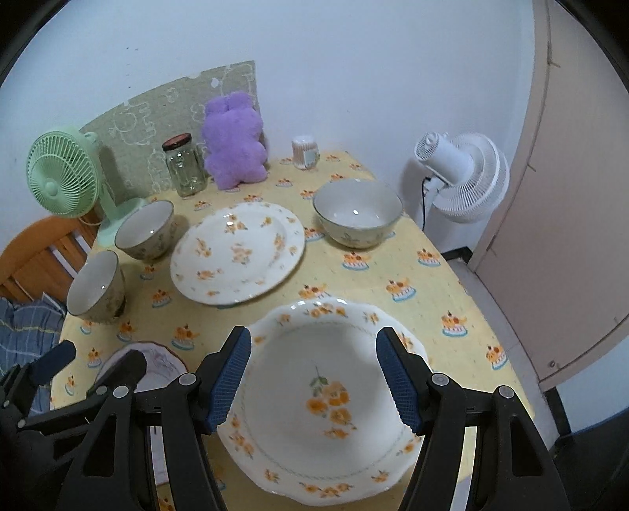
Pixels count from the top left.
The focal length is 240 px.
(1) Can you tell me which is farther away, the scalloped flowered plate at <326, 397> or the point at <372, 249>?
Solution: point at <372, 249>
(2) What's the depth of the point at <484, 292> in this frame? Answer in centimetres. Leave out the unit.
Solution: 110
(3) What is the distance between the camera and the point at <148, 388>? Answer in centimetres. Leave out the unit.
Solution: 22
